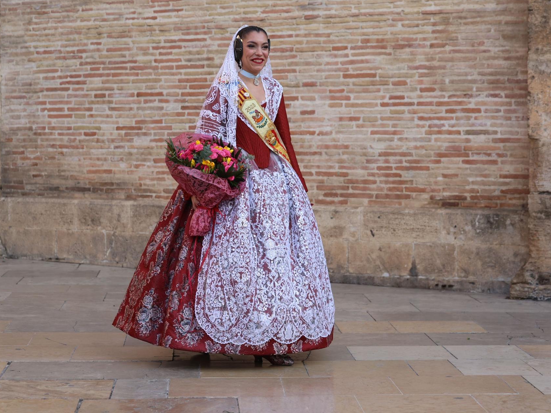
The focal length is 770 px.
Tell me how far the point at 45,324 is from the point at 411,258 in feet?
11.5

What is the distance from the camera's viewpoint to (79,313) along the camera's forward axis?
600 centimetres

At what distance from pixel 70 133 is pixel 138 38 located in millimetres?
1327

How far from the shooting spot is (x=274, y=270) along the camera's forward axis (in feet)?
14.1

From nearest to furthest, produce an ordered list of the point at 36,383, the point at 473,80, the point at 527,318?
the point at 36,383, the point at 527,318, the point at 473,80

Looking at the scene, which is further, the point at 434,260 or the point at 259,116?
the point at 434,260

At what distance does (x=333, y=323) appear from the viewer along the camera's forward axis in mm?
4715

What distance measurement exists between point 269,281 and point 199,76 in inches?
165

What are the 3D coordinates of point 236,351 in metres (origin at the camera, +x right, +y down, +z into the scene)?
(-0.21, 0.80, 4.24)

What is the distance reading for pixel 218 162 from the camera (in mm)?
4272

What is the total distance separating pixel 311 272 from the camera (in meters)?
4.44

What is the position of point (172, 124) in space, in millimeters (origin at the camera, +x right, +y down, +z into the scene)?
(-1083, -863, 8144)

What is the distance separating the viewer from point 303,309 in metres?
4.32

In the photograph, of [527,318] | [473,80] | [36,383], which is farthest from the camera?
[473,80]

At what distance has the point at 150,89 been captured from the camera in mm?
8189

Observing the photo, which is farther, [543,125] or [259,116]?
[543,125]

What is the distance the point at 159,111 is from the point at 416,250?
3050 millimetres

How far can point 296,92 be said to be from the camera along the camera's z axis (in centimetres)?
769

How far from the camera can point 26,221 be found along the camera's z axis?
878cm

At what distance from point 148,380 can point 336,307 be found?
2570 millimetres

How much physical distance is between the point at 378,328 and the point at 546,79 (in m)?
2.82

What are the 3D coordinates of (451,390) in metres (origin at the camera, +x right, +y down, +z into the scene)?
(0.92, 0.96, 4.03)

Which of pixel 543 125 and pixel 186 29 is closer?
pixel 543 125
